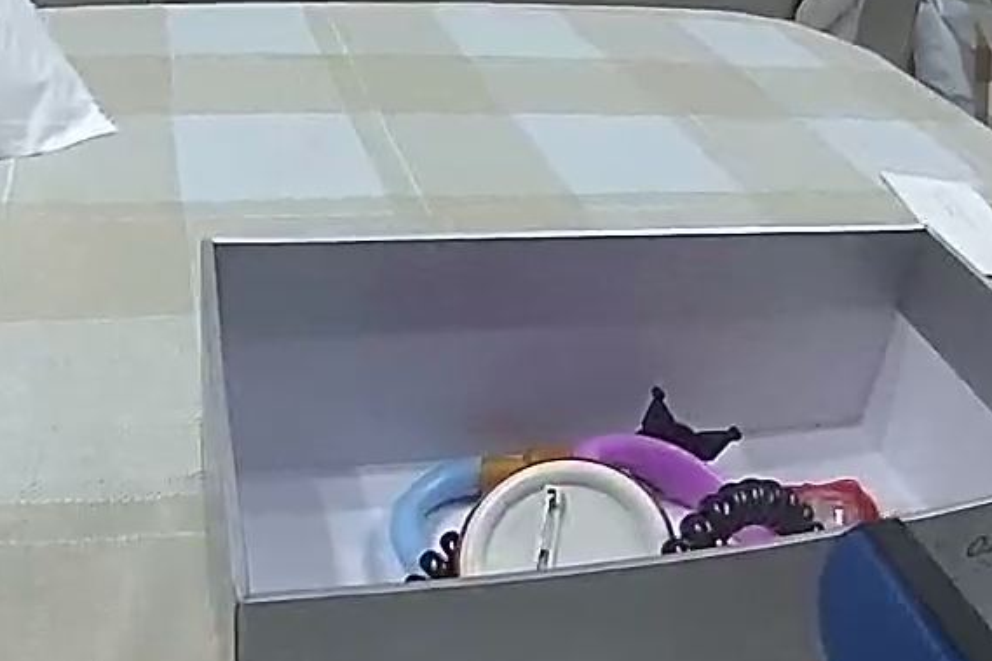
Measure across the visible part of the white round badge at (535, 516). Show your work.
Actual size ≈ 3.9 cm
Endpoints: (462, 524), (663, 503)
Size in pixels = √((663 - 462)² + (524 - 503)²) = 202 px
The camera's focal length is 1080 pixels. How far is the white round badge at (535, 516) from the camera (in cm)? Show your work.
Depth = focal length · actual size / size in pixels = 1080 · 3.9 / 202 = 20.9 cm
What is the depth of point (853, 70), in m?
0.56
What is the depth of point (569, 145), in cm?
43.2
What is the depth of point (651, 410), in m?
0.24
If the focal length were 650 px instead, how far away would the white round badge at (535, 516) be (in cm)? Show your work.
Depth = focal length · actual size / size in pixels = 650 · 3.9 / 202 = 12.5 cm
